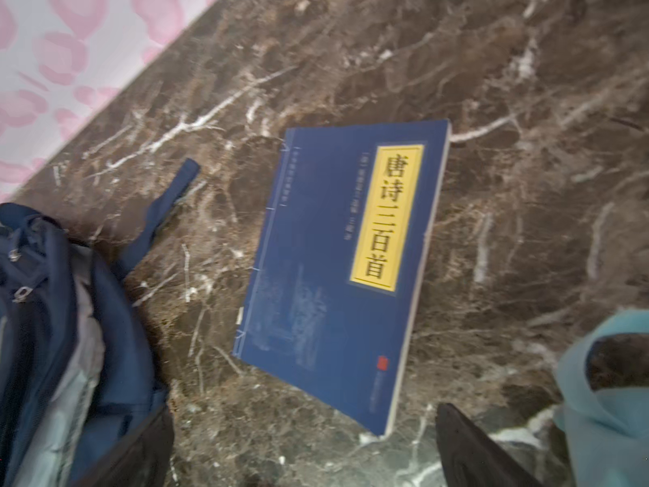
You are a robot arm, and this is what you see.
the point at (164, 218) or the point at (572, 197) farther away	The point at (164, 218)
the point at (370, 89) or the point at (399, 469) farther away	The point at (370, 89)
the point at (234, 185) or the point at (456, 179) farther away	The point at (234, 185)
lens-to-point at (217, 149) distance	27 cm
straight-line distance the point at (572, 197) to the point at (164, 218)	34 cm
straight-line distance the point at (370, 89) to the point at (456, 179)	10 cm
